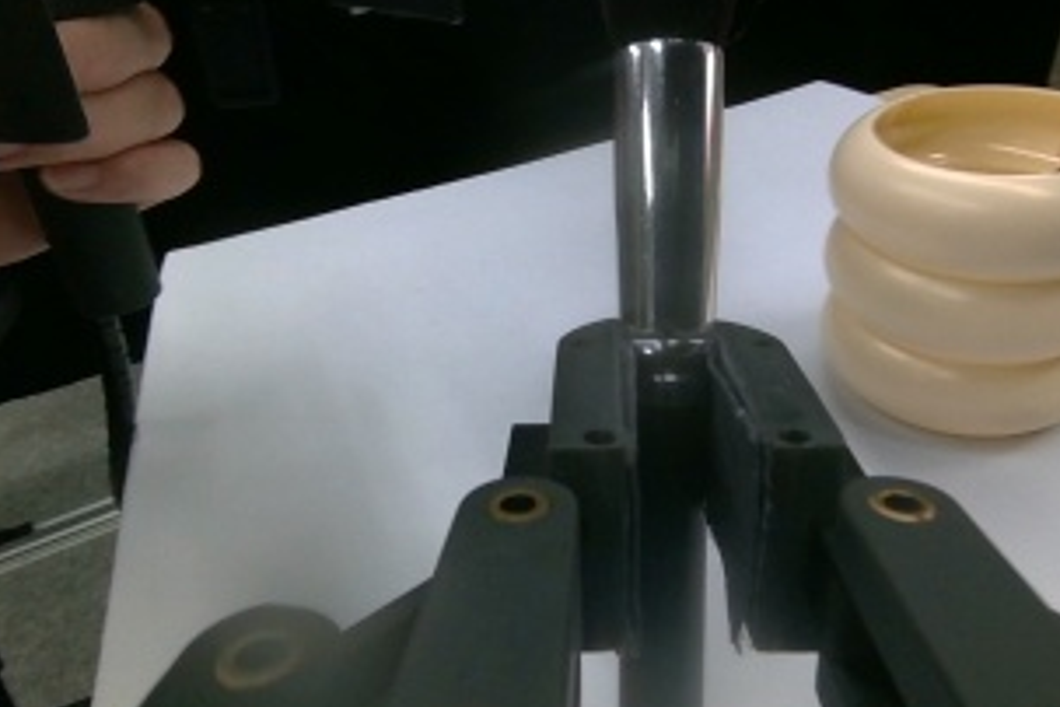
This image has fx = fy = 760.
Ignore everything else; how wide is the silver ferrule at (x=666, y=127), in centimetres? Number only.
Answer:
1.1
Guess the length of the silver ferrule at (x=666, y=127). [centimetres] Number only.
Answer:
3.1
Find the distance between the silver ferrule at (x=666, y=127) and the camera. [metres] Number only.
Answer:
0.080
